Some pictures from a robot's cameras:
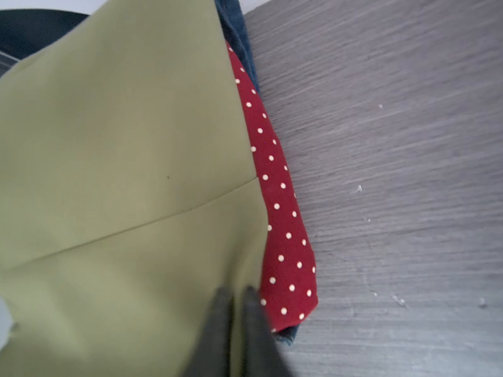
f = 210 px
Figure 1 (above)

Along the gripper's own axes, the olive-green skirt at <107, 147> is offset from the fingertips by 6.9cm to the left, 5.1cm up and 5.2cm forward.
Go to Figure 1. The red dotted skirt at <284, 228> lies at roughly 11.9cm from the camera.
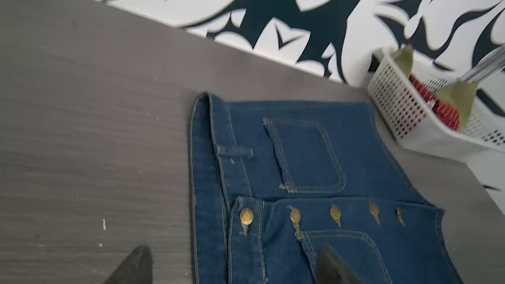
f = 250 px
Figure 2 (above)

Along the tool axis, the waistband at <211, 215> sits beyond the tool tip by 15.4cm.
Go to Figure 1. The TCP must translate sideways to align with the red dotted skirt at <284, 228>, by 3.0cm to the right.
